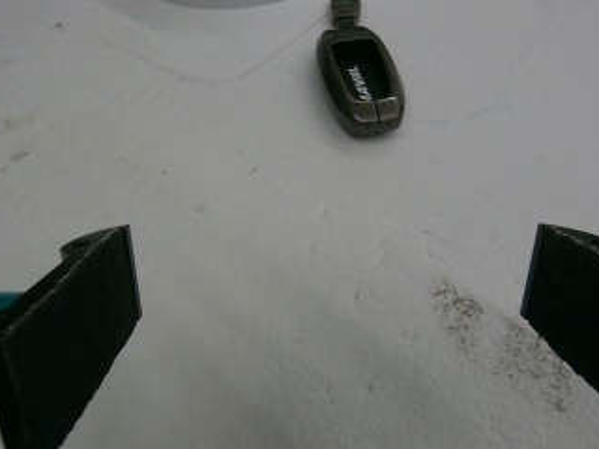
**How far away from the viewer does pixel (511,328) sit? I need it in cm.**
about 14.7 cm

**Please compute the straight-line distance between pixel (416,227) and the fob at (362,79). I need it in cm.**
about 8.7 cm

**Along the viewing direction, how far away is pixel (72,51)? I need it in cm.**
about 26.9 cm

**At what distance from the camera does the fob at (362,79) appear? I need it in cm.**
about 21.2 cm

**how far away is pixel (289,384) from the camera in this shot
I need it in cm.**
about 13.7 cm

**Farther one, pixel (545,199) or pixel (371,36)?**
pixel (371,36)

**What's the spatial distance between pixel (511,328) and pixel (545,199)? I need it in cm.**
about 6.8 cm

**What's the z-distance of pixel (409,274) from the camera? I need it in cm.**
about 16.1 cm

